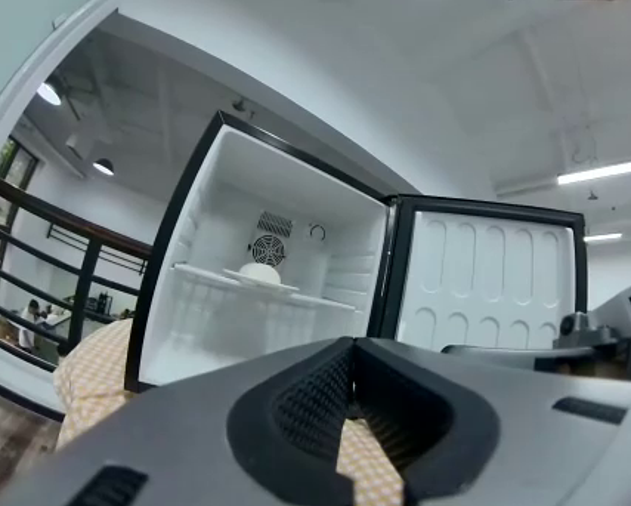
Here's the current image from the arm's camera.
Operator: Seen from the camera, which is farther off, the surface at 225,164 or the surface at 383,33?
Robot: The surface at 383,33 is further.
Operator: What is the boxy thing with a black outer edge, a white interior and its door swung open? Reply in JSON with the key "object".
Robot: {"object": "small refrigerator"}
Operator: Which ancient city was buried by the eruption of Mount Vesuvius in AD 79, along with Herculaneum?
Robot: Pompeii
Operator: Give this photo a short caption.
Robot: Open mini fridge seen from a gripper
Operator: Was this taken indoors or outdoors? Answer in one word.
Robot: Indoors
